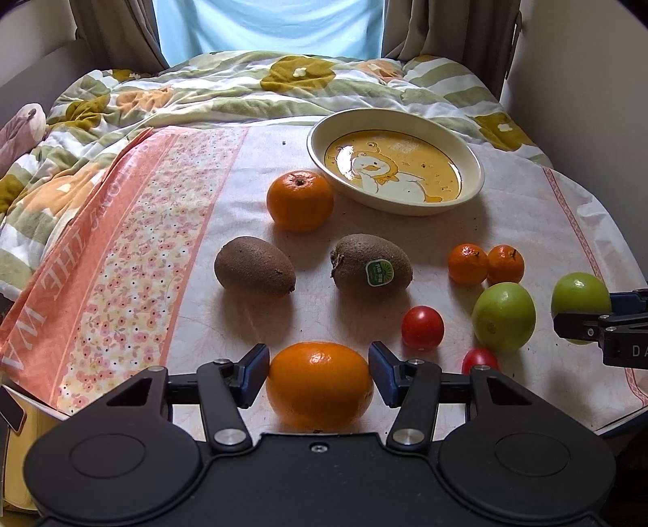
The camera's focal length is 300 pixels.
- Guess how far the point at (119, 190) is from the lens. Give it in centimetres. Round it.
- 32 centimetres
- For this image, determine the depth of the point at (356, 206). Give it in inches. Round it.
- 12 inches
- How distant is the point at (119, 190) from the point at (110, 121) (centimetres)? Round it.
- 79 centimetres
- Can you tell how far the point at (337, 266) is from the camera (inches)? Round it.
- 9 inches
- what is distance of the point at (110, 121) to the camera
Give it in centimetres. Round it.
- 76 centimetres
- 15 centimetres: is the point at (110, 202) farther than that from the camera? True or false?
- true
